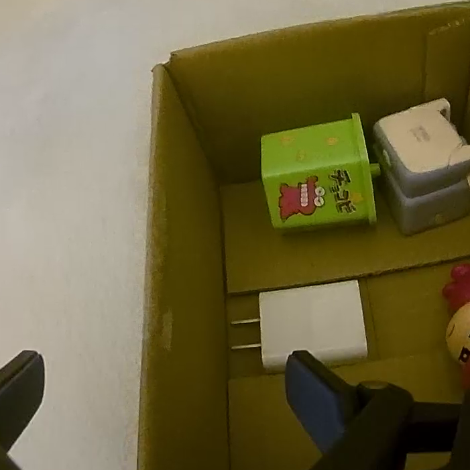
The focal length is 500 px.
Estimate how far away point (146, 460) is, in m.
0.131
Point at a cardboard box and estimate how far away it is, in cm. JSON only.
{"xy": [172, 222], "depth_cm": 18.2}
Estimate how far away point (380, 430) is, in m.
0.078
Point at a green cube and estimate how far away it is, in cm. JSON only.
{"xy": [314, 175], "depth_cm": 20.6}
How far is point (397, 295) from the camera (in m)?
0.211
